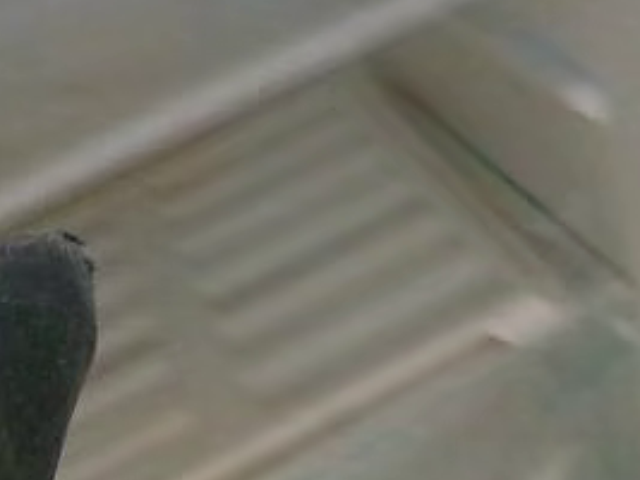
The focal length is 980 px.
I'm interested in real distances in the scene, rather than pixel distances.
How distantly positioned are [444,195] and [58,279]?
0.42m

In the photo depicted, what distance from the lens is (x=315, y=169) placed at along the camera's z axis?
55.5cm

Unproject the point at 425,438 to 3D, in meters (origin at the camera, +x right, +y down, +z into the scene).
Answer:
(0.052, 0.096, 0.477)

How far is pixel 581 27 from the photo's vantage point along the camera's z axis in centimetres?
36.7

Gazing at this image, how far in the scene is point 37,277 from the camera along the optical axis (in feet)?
0.29

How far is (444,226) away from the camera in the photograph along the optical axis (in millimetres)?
490

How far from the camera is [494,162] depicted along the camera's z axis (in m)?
0.51

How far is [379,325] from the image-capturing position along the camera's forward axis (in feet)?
1.50

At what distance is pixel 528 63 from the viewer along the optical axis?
41.8 centimetres

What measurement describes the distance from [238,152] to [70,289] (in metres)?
0.50

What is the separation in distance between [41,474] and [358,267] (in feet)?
1.32

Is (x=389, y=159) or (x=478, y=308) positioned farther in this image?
(x=389, y=159)

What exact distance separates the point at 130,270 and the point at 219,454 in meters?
0.14

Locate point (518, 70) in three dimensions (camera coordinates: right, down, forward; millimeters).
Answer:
(89, -76, 431)

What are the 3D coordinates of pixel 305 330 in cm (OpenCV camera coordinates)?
(-0.7, 4.2, 46.9)

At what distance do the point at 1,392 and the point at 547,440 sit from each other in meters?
0.48

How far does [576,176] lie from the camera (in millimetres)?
440

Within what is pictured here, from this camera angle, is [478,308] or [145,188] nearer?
[478,308]

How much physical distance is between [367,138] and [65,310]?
0.48m

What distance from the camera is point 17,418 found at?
81 mm
